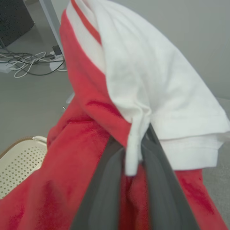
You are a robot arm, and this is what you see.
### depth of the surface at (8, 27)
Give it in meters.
Estimated at 1.398 meters.

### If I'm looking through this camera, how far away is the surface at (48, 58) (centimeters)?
About 115.4 centimeters from the camera.

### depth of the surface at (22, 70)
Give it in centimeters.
Its depth is about 114.8 centimeters.

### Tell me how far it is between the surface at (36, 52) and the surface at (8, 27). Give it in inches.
Approximately 15.8 inches.

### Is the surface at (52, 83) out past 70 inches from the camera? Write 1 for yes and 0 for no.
0

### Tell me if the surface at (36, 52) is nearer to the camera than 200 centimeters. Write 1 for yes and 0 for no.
1

